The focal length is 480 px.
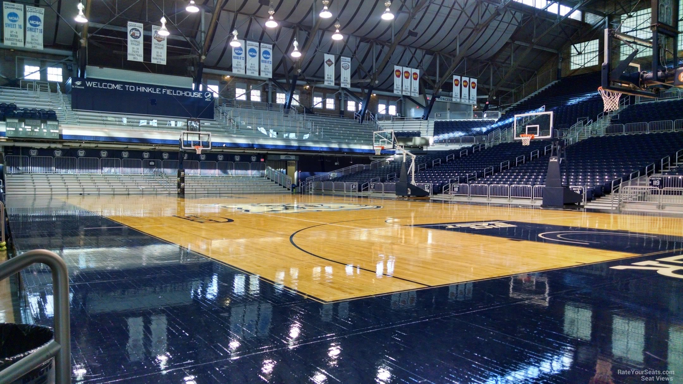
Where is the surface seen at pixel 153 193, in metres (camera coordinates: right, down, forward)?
(-11.94, 0.07, 30.78)

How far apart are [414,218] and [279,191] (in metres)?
20.5

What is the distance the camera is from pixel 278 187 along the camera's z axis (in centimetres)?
3547

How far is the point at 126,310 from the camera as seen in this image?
4.76 metres

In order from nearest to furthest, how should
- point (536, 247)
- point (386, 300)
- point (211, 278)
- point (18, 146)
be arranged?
point (386, 300) < point (211, 278) < point (536, 247) < point (18, 146)

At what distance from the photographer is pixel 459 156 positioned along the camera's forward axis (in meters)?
35.2

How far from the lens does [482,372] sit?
3.32 meters

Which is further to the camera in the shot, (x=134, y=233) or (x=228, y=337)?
(x=134, y=233)

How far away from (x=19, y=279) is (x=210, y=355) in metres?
3.53

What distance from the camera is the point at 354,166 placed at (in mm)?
39062

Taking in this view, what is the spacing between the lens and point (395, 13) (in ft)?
112

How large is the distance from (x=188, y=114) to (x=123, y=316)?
3053 cm

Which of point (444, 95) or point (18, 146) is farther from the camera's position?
point (444, 95)

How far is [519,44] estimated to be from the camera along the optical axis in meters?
41.9

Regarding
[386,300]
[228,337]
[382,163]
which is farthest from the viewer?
[382,163]

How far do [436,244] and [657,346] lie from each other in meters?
5.73

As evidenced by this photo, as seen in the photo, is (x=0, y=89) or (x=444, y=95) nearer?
(x=0, y=89)

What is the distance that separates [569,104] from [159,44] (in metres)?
29.8

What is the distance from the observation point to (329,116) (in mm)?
41250

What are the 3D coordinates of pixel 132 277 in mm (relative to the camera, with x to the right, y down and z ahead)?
(-2728, 1116, 6309)

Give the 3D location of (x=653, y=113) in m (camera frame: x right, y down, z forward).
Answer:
(19.53, -4.90, 30.31)

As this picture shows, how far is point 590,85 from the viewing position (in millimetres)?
39562

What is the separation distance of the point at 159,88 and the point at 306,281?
29761 mm
